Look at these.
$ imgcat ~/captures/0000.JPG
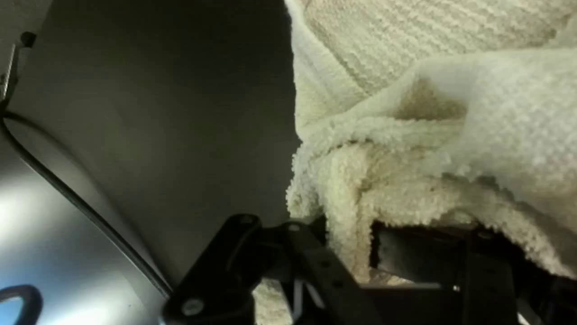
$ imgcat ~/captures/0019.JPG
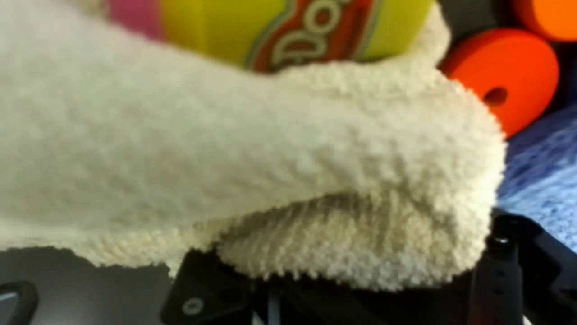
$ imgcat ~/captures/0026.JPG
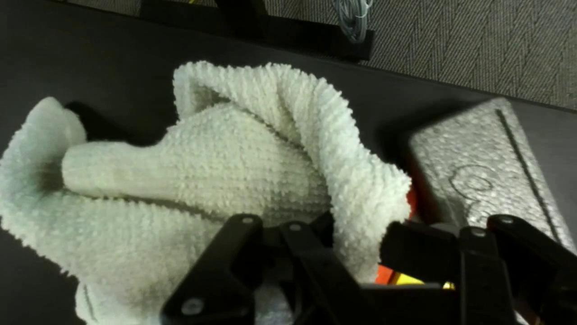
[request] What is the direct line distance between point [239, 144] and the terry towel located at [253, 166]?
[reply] ~0.012 m
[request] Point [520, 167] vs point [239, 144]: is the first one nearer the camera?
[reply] no
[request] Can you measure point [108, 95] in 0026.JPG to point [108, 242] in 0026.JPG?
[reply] ~0.105 m
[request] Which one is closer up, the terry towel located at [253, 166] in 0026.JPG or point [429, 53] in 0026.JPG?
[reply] the terry towel located at [253, 166] in 0026.JPG
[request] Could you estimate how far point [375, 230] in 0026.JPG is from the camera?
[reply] ~0.128 m
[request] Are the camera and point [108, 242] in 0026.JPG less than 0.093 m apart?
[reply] no
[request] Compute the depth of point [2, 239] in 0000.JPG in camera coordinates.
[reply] ~0.413 m
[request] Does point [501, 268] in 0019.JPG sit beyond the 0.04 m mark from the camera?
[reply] yes
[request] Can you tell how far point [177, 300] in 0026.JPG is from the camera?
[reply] ~0.083 m
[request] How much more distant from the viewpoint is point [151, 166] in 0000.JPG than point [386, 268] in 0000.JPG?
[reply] ~0.108 m
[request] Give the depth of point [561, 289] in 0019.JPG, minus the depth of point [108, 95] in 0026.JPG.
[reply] -0.111 m
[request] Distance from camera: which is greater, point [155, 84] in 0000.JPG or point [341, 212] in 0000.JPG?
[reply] point [155, 84] in 0000.JPG
